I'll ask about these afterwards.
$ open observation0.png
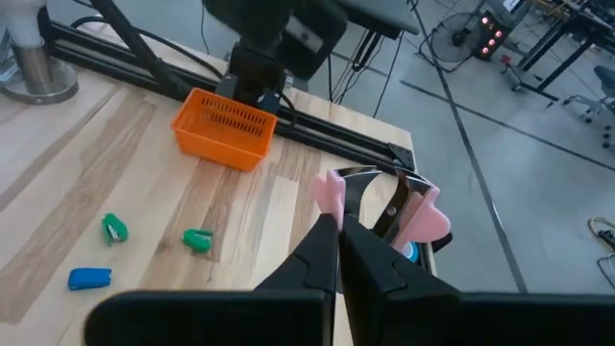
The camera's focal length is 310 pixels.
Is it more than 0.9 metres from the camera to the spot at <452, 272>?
yes
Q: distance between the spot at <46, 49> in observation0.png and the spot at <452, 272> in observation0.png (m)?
roughly 1.90 metres
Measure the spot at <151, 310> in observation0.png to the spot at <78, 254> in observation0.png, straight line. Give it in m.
It comes to 0.43 metres.
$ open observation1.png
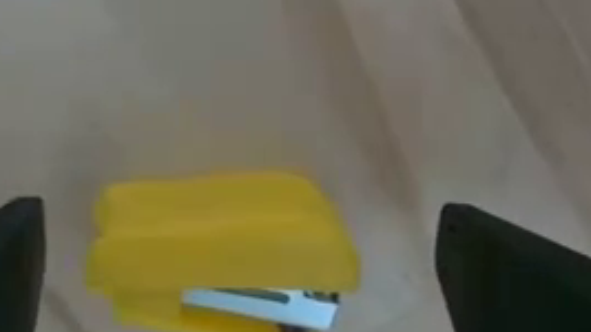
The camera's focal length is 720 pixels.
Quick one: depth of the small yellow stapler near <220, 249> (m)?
Depth: 0.10 metres.
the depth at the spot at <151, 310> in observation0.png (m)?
It's 0.04 metres away.
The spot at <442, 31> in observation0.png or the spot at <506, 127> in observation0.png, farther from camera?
The spot at <442, 31> in observation0.png sits farther back.
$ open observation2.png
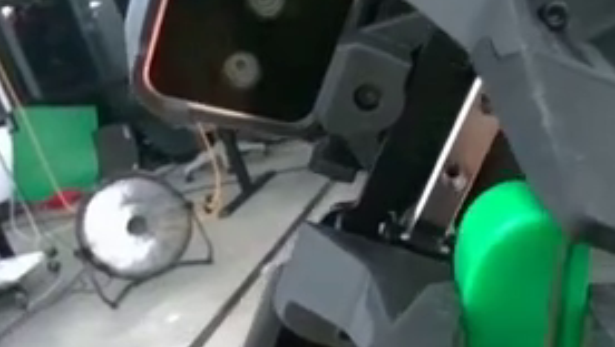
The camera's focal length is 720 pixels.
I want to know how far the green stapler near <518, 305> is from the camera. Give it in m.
I'd say 0.09 metres.
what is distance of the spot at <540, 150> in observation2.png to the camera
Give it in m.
It's about 0.09 metres away.
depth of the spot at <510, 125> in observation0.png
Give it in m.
Estimated at 3.31 metres.
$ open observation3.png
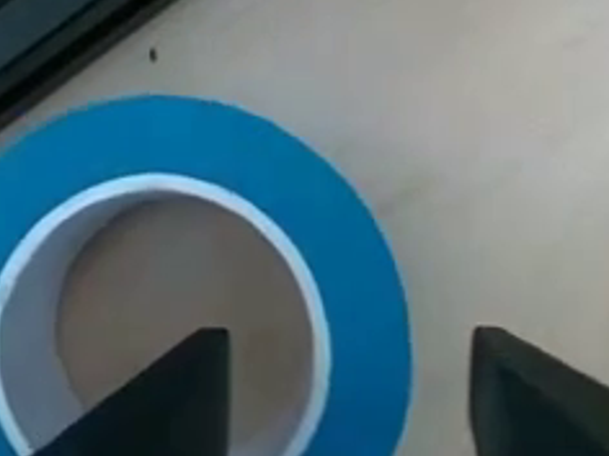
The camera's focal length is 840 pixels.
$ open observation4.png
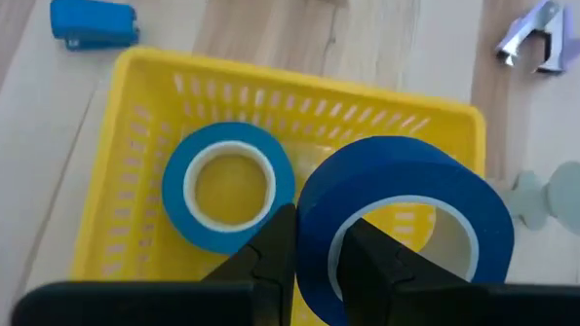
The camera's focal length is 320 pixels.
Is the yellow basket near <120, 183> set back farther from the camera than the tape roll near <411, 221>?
no
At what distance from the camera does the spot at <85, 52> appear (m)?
The spot at <85, 52> sits about 0.17 metres away.
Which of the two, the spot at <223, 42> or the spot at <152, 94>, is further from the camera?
The spot at <223, 42>, it's more distant.
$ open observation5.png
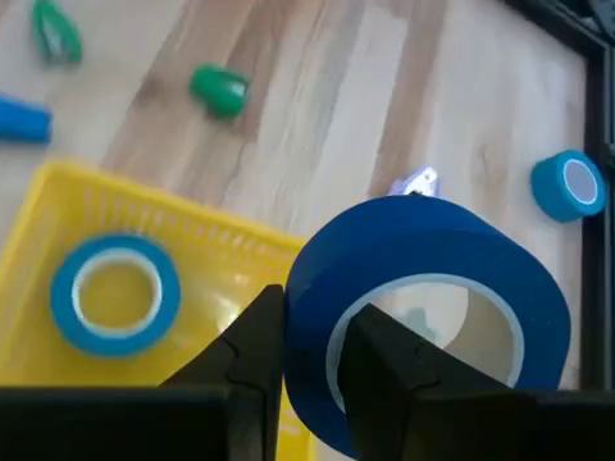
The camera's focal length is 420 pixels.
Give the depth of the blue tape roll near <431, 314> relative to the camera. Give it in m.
The depth is 0.31 metres.
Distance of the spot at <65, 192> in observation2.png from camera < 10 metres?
yes
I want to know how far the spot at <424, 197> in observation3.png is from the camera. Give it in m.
That's 0.12 metres.
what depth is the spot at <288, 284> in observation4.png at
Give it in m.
It's 0.07 metres away.
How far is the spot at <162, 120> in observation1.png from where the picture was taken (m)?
That's 0.10 metres.
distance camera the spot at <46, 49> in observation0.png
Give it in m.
Close to 0.46 metres.
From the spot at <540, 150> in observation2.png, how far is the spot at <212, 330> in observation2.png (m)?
approx 3.15 metres
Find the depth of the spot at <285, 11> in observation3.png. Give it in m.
Around 0.12 metres.
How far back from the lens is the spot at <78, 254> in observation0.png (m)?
Maybe 0.37 metres.
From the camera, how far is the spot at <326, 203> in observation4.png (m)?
Somewhere near 0.09 metres.
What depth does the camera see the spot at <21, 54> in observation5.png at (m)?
It's 0.23 metres away.
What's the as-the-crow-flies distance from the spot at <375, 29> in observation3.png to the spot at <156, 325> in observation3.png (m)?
approx 0.05 metres
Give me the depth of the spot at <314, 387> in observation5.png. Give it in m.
I'd say 0.09 metres.
